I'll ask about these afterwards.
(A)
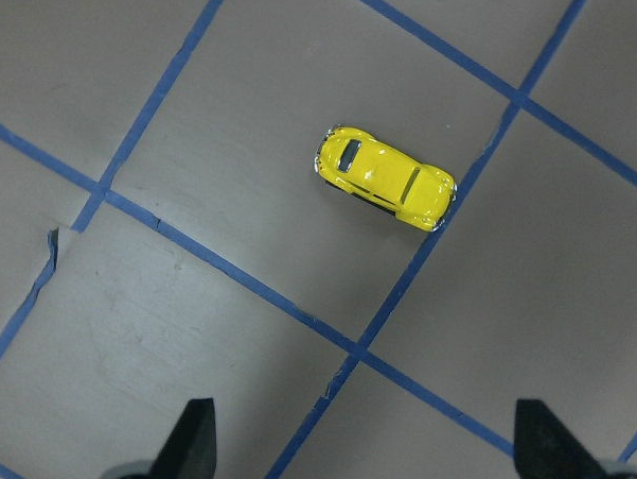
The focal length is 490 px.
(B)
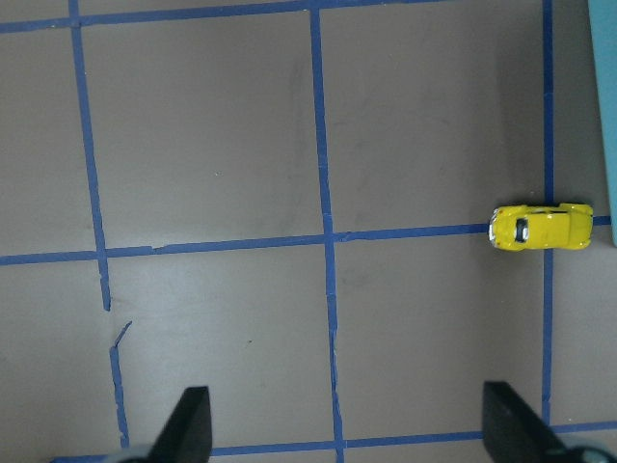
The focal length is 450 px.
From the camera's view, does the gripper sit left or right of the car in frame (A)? Left
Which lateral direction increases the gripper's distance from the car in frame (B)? Left
